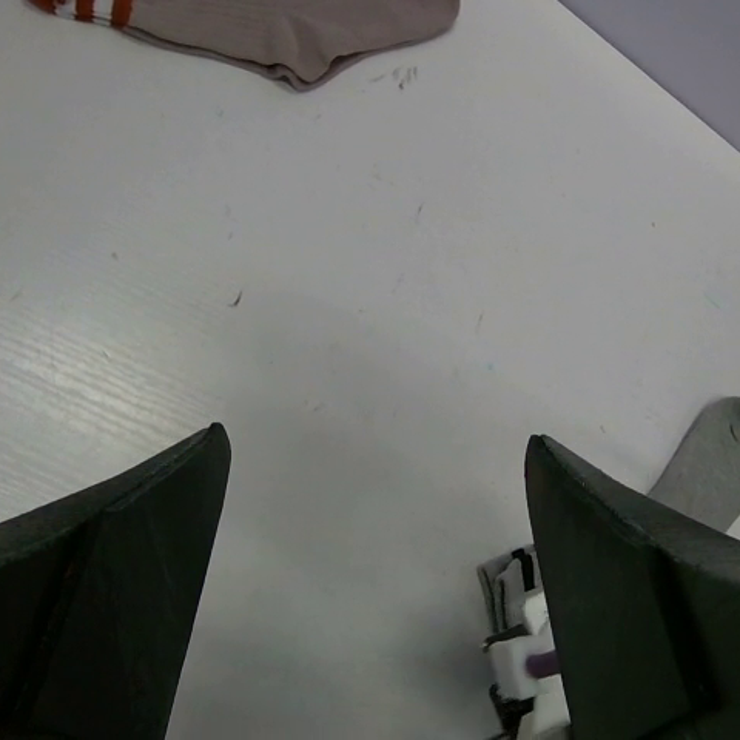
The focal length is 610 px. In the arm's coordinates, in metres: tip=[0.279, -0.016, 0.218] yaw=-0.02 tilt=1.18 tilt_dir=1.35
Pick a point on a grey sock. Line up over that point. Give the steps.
Grey sock: at (729, 455)
Spot straight below the gripper: (226, 491)
Gap right in the picture ~ 0.397 m
Gap up in the picture ~ 0.042 m
Picture right, in the arm's axes = (cos(yaw), sin(yaw)) = (cos(-0.02), sin(-0.02)) = (1.000, -0.020)
Picture up, in the arm's axes = (-sin(yaw), cos(yaw)) = (0.020, 1.000)
Move = gap right * picture right + gap up * picture up = 0.397 * (1.000, -0.020) + 0.042 * (0.020, 1.000) = (0.398, 0.034) m
Target = tip + move = (0.279, -0.016) + (0.398, 0.034) = (0.677, 0.018) m
Distance to move = sqrt(0.398**2 + 0.034**2) = 0.399 m
Already lined up (within 0.02 m)? 0.399 >= 0.02, so no
